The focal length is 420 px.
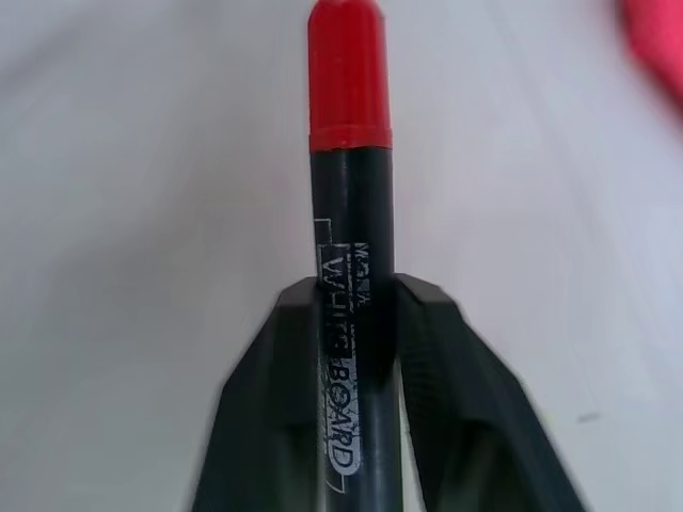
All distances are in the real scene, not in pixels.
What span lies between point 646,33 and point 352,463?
0.331 meters

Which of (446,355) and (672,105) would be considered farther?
(672,105)

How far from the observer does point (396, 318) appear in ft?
0.298

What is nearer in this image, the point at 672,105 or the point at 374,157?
the point at 374,157

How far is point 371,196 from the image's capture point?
87mm

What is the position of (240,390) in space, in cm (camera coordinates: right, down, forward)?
(-1.5, 2.1, 6.5)

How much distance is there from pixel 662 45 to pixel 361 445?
1.078 feet

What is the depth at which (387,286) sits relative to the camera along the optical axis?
9.0cm

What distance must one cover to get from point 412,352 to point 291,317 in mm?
23

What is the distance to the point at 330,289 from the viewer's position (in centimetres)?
8.8

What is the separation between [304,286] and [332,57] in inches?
1.90

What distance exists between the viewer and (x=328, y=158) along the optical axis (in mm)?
86

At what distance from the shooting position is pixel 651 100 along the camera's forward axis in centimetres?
26.8

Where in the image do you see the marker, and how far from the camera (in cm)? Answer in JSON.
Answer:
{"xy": [350, 234], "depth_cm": 8.7}

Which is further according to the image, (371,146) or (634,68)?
(634,68)

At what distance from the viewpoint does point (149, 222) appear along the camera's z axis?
0.116 metres

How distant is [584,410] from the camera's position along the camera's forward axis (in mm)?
154

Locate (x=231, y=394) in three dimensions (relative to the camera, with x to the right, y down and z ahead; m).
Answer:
(-0.016, 0.021, 0.065)
